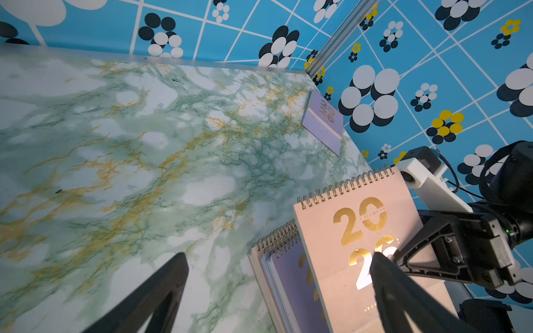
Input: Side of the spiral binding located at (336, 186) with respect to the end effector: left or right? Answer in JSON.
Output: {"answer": "right"}
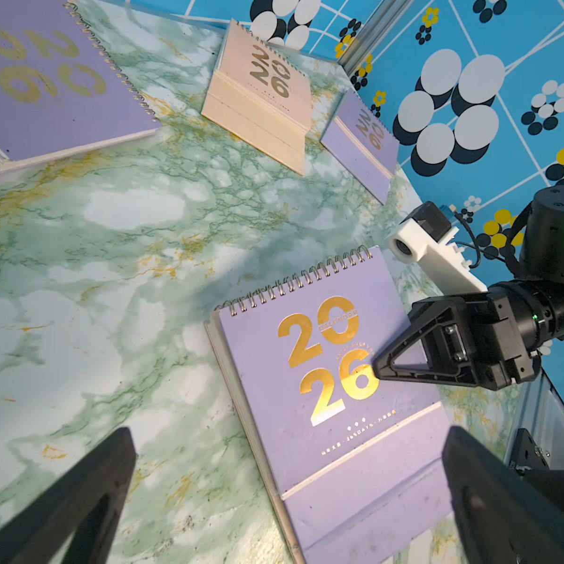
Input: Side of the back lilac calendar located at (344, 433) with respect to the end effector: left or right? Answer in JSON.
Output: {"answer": "right"}
